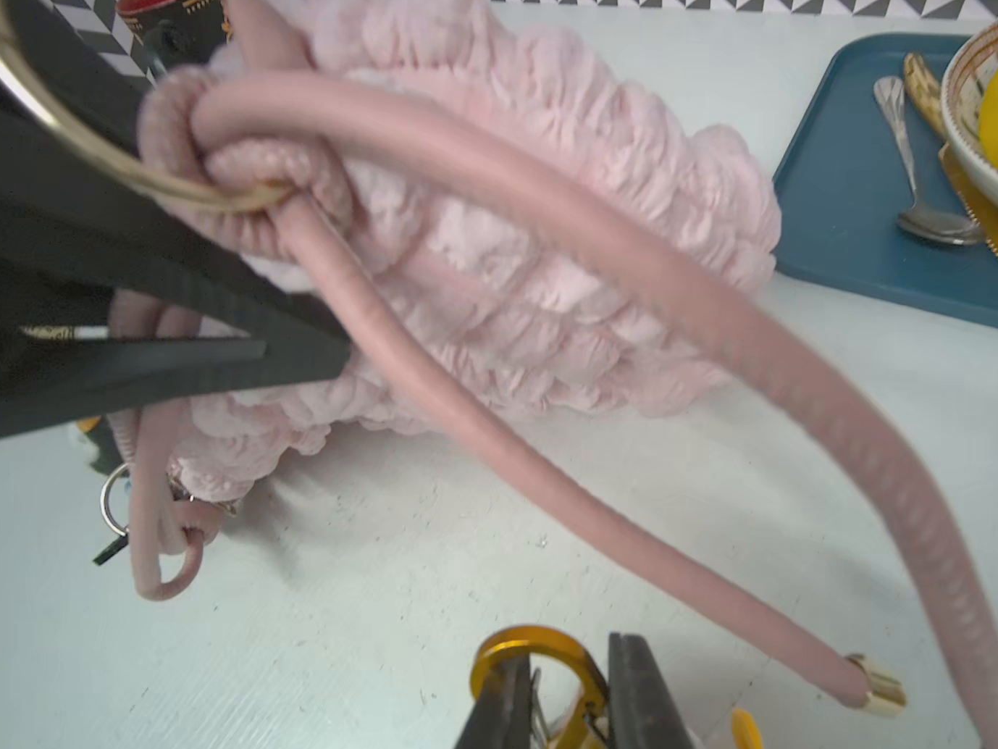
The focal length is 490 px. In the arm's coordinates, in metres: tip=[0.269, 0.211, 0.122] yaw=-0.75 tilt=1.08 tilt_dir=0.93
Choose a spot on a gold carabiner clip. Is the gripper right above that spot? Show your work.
Gold carabiner clip: at (531, 636)
Spot straight below the gripper: (546, 656)
Offset right in the image: about -0.001 m
Offset up in the image: about 0.003 m
Image right, in the arm's axes = (cos(yaw), sin(yaw)) = (cos(-0.75), sin(-0.75)) = (0.732, -0.682)
Image up, in the arm's axes = (-sin(yaw), cos(yaw)) = (0.682, 0.732)
Move = offset right * image right + offset up * image up = -0.001 * (0.732, -0.682) + 0.003 * (0.682, 0.732) = (0.001, 0.003) m
New position = tip + move = (0.269, 0.211) + (0.001, 0.003) = (0.270, 0.214) m
Distance to move = sqrt(0.001^2 + 0.003^2) = 0.003 m
Lined up (within 0.02 m)? 0.003 < 0.02, so yes
